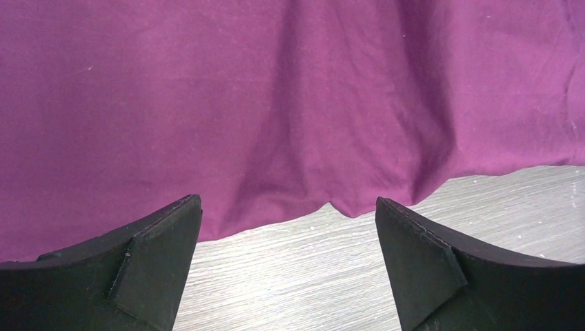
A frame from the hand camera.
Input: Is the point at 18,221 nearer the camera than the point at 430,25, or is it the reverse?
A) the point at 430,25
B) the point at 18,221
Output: B
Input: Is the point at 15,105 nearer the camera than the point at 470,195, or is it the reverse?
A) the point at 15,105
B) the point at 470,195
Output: A
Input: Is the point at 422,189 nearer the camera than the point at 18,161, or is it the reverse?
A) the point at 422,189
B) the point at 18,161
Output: B
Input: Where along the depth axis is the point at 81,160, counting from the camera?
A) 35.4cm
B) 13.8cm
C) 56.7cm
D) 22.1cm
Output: D
